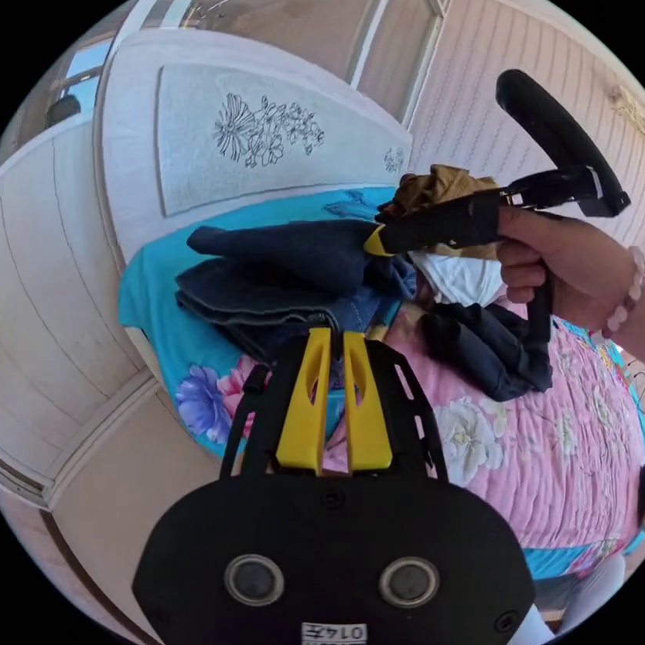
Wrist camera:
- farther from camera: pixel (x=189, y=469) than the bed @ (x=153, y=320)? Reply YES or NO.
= YES
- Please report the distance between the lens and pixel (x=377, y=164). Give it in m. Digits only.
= 0.959
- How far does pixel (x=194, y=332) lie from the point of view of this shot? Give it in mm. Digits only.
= 273
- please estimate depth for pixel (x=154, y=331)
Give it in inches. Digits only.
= 10.6
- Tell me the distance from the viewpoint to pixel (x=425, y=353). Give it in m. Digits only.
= 0.285
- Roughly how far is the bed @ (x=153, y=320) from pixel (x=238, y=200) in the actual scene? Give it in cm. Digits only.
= 37.7
